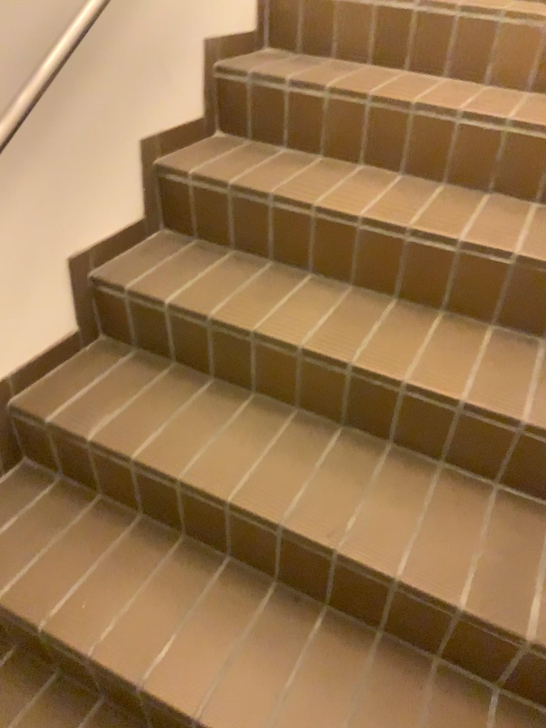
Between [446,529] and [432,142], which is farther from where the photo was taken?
[432,142]

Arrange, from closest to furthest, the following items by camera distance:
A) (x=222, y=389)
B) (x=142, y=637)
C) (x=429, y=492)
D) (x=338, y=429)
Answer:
(x=142, y=637) → (x=429, y=492) → (x=338, y=429) → (x=222, y=389)

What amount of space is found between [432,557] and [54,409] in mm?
805

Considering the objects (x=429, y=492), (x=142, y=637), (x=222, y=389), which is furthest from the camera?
(x=222, y=389)

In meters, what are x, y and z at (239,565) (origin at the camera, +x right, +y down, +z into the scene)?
(-0.06, 0.41, 1.20)

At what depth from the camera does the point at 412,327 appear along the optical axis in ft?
4.24

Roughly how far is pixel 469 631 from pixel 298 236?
875mm

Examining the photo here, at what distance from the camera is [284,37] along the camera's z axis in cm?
177

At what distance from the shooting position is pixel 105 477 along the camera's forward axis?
4.16ft

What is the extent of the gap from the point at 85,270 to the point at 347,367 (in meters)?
0.63

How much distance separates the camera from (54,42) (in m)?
1.05

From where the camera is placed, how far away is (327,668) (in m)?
1.04

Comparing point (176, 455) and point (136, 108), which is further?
point (136, 108)

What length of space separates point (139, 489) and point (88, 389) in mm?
257

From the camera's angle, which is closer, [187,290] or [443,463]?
[443,463]

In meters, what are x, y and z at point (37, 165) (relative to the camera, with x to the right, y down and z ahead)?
(-0.44, -0.36, 1.16)

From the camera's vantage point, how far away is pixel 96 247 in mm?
1396

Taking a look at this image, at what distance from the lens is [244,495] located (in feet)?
3.67

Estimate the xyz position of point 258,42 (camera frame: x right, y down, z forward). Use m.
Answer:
(-0.04, -0.89, 1.75)

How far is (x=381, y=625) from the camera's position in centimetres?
110

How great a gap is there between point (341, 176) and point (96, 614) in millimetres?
1095

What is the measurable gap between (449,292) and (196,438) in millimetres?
619

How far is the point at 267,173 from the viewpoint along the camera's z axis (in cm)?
146
